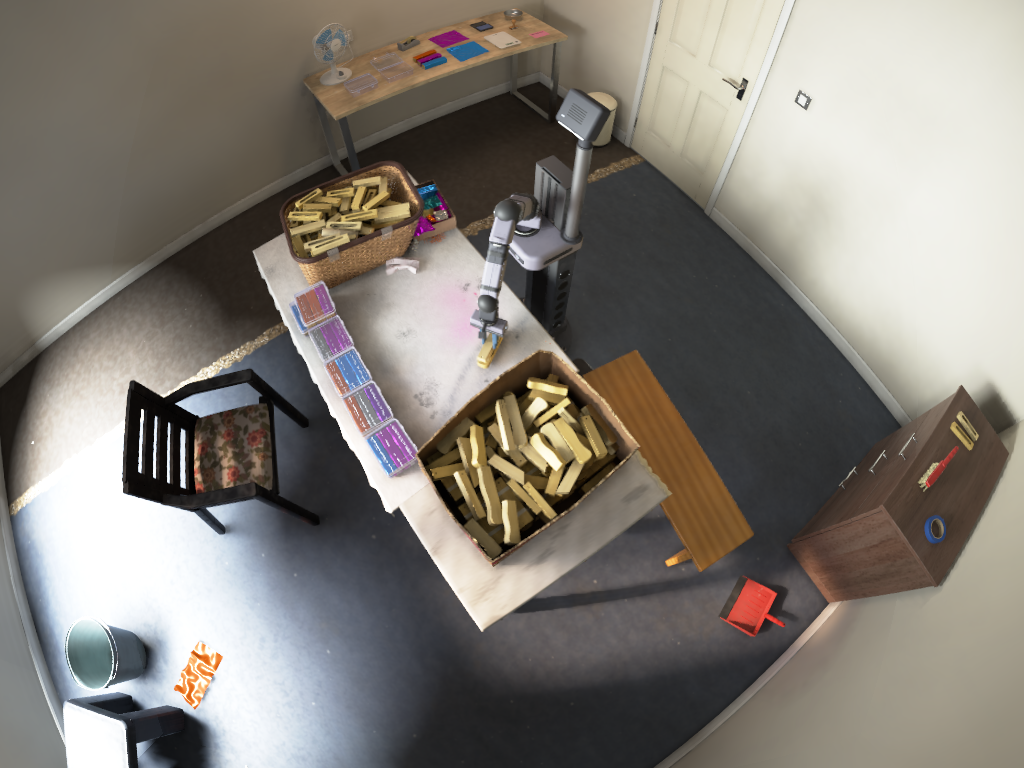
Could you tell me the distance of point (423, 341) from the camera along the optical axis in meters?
2.03

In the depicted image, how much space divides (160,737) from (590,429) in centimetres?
272.1

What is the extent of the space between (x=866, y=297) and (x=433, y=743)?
3274 millimetres

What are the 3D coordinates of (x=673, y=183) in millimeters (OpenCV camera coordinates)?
(1171, -1454, 3433)

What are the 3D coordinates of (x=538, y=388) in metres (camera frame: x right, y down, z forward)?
(0.092, 0.016, 1.786)

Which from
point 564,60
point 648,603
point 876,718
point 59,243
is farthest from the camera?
point 564,60

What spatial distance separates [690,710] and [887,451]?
1.62 m

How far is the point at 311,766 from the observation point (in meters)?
1.85

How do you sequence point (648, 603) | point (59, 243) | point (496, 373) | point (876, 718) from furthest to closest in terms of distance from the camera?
point (59, 243), point (648, 603), point (496, 373), point (876, 718)

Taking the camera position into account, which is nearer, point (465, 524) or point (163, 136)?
point (465, 524)

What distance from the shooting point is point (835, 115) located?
2.03 meters

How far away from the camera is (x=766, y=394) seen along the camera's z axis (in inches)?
106.99

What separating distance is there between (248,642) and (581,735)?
1.66 m

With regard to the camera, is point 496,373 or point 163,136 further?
point 163,136

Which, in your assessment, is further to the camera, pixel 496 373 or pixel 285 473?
pixel 285 473

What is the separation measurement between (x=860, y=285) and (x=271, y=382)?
343.3 cm

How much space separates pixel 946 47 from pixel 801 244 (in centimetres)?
155.0

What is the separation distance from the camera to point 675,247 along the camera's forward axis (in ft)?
10.37

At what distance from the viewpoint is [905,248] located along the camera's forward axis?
208.6 cm

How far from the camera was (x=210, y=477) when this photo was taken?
2.00m

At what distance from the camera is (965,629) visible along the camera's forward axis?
1091mm

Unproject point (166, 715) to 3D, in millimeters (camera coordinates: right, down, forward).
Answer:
(-1695, 1626, 1764)

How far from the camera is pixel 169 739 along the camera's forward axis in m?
1.82
